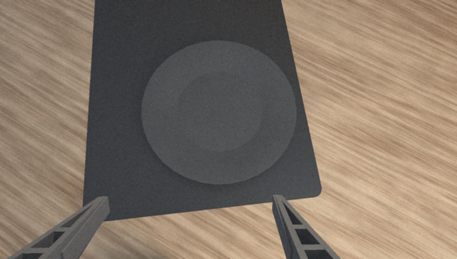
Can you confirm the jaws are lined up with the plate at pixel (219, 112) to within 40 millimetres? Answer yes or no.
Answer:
Yes
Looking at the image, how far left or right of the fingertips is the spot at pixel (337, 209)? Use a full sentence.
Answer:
For the fingers to line up with the spot at pixel (337, 209), the hand should shift 183 millimetres right.
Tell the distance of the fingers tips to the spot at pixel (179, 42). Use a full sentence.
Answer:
From the end effector fingertips to the spot at pixel (179, 42) it is 379 millimetres.
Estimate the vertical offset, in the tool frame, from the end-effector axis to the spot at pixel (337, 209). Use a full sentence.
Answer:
Viewed through the wrist-mounted camera, the spot at pixel (337, 209) is displaced vertically from the gripper's boresight by 146 millimetres down.
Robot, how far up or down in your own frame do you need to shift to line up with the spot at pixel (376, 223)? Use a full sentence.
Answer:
In the wrist view, the vertical jog that puts the tool tip in line with the spot at pixel (376, 223) is 164 millimetres down.
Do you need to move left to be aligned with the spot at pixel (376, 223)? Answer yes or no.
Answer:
No
